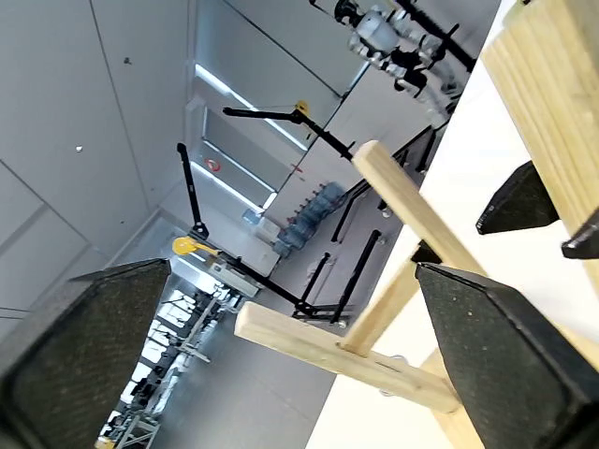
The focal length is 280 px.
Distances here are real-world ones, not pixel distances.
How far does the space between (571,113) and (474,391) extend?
111 mm

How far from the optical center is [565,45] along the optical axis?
0.318ft

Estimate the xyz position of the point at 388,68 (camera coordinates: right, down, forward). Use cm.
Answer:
(58.0, -114.4, 184.5)

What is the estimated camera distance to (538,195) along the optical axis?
0.462ft

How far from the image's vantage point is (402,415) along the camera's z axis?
0.336 meters

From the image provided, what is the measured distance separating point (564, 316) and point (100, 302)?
13.26 inches

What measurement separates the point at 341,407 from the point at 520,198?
0.408 m

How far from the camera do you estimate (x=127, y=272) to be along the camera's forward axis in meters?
0.076

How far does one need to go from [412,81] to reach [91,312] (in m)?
2.220

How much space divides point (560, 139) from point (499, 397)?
112 mm

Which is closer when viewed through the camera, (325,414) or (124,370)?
(124,370)

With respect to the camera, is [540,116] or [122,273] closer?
[122,273]

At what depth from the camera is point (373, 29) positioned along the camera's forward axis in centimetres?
173.7

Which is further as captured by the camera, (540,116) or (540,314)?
(540,116)

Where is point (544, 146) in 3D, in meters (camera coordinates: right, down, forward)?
(0.105, -0.043, 0.122)

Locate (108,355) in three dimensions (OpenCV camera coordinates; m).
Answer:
(-0.046, 0.026, 0.068)

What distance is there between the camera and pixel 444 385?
25.3 centimetres

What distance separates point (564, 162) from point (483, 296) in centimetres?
9.8

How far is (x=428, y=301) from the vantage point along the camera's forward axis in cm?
9.3

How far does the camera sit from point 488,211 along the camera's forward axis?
144mm

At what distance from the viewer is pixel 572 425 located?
4.6 centimetres

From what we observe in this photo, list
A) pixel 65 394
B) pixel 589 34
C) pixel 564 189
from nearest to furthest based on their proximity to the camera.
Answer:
pixel 65 394 < pixel 589 34 < pixel 564 189

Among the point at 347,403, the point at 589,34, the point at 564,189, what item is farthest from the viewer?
the point at 347,403
